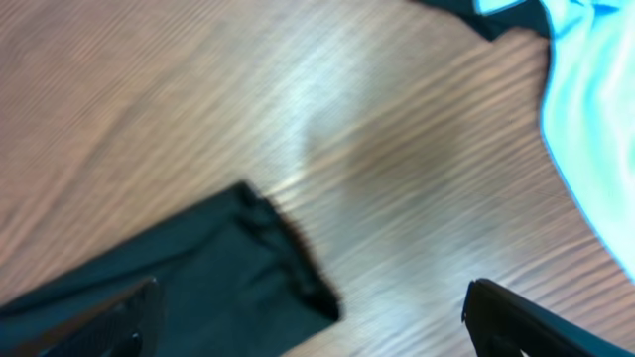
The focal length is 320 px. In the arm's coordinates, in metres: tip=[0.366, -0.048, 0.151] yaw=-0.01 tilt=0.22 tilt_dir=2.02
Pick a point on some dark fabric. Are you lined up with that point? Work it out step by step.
Dark fabric: pixel (250, 300)
Where the gripper would land: (336, 176)
Offset right in the image ≈ -0.072 m
Offset up in the image ≈ -0.111 m
Image right, in the arm's axes = (cos(yaw), sin(yaw)) = (cos(-0.01), sin(-0.01)) = (1.000, -0.010)
Image up, in the arm's axes = (-sin(yaw), cos(yaw)) = (0.010, 1.000)
Move = offset right * image right + offset up * image up = -0.072 * (1.000, -0.010) + (-0.111) * (0.010, 1.000) = (-0.073, -0.110) m
Target = tip + move = (0.366, -0.048) + (-0.073, -0.110) = (0.293, -0.158) m
Distance to move = sqrt((-0.073)^2 + (-0.110)^2) = 0.132 m
Lined up (within 0.02 m)? 0.132 >= 0.02, so no
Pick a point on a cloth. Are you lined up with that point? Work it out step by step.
Cloth: pixel (587, 112)
Where the gripper would land: (336, 176)
Offset right in the image ≈ 0.167 m
Offset up in the image ≈ 0.051 m
Image right, in the arm's axes = (cos(yaw), sin(yaw)) = (cos(-0.01), sin(-0.01)) = (1.000, -0.010)
Image up, in the arm's axes = (-sin(yaw), cos(yaw)) = (0.010, 1.000)
Move = offset right * image right + offset up * image up = 0.167 * (1.000, -0.010) + 0.051 * (0.010, 1.000) = (0.168, 0.049) m
Target = tip + move = (0.366, -0.048) + (0.168, 0.049) = (0.534, 0.001) m
Distance to move = sqrt(0.168^2 + 0.049^2) = 0.175 m
Lined up (within 0.02 m)? 0.175 >= 0.02, so no
